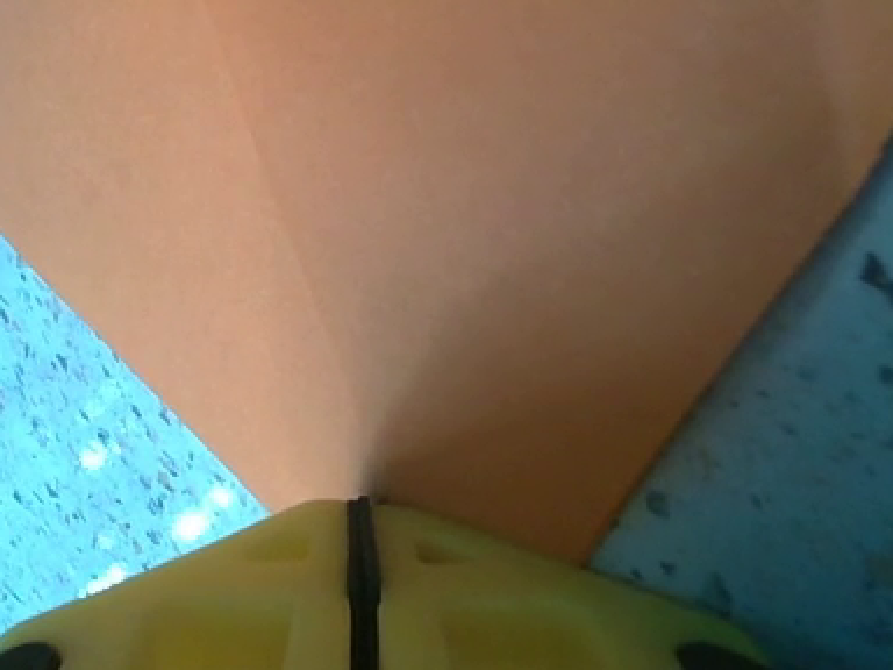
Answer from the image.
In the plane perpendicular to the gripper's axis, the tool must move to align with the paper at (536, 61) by 11 mm to the right and 53 mm up.
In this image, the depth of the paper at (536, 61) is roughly 63 mm.
